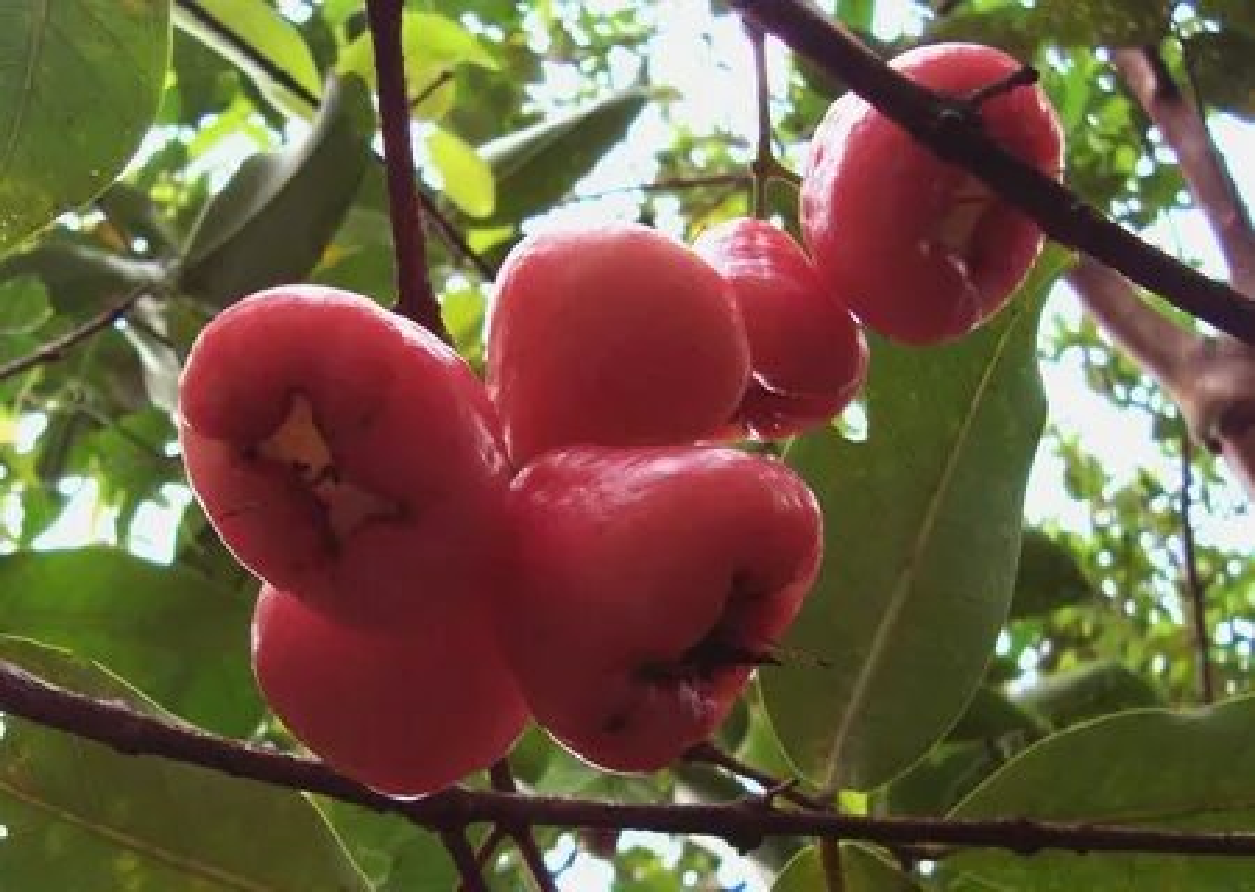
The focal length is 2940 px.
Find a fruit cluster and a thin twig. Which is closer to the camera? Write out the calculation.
Fruit cluster: pixel (575, 455), depth ≈ 38.5 cm
Thin twig: pixel (1195, 578), depth ≈ 75.2 cm
Depths: 38.5 < 75.2
Closer: fruit cluster
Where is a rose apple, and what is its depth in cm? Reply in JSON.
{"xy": [344, 452], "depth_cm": 36.5}
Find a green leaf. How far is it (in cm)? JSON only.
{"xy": [913, 547], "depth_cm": 51.1}
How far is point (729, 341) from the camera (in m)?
0.412
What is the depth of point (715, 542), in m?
0.368
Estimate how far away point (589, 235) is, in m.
0.414
